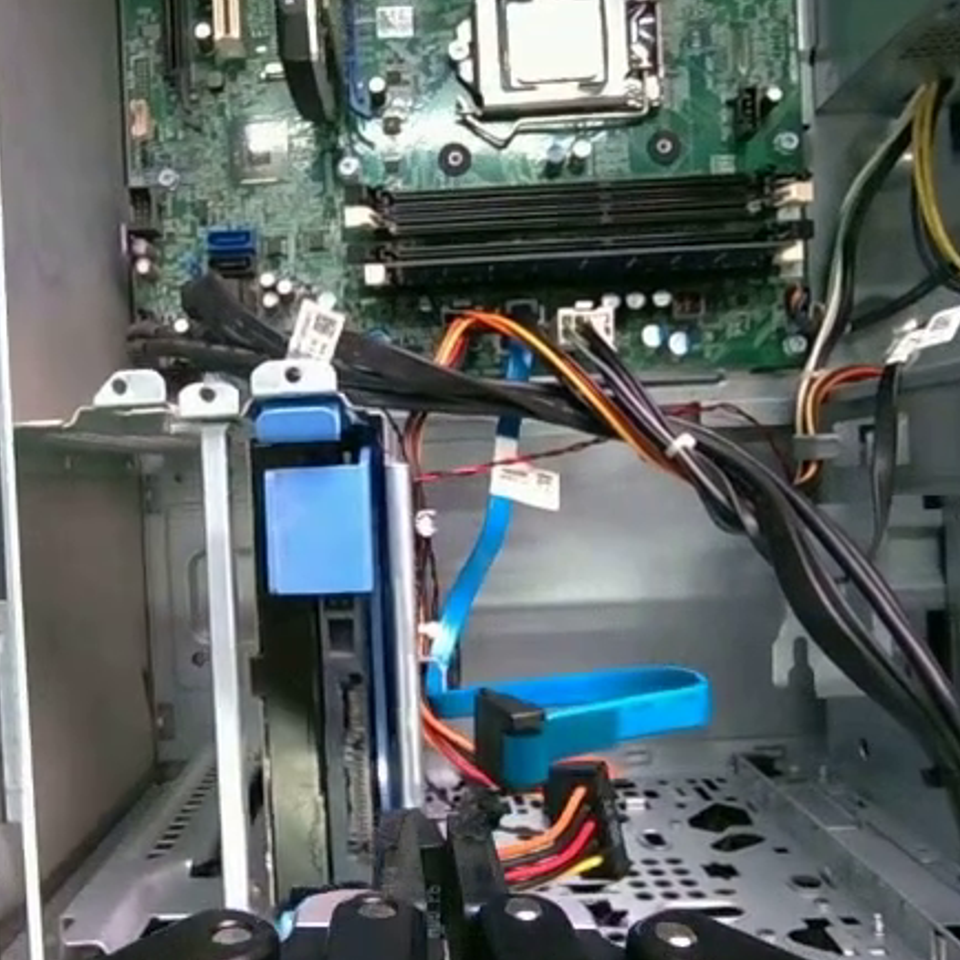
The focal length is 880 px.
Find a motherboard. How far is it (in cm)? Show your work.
Pixel: (554, 147)
Opposite edges: (129, 168), (804, 168)
Apparent size = 804 - 129 = 675 px
Actual size: about 24.2 cm
Distance = focal length * actual size / apparent size = 880 * 24.2 / 675 = 31.5 cm
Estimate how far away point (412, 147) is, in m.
0.315
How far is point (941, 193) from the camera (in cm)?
31.7
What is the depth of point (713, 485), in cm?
25.6
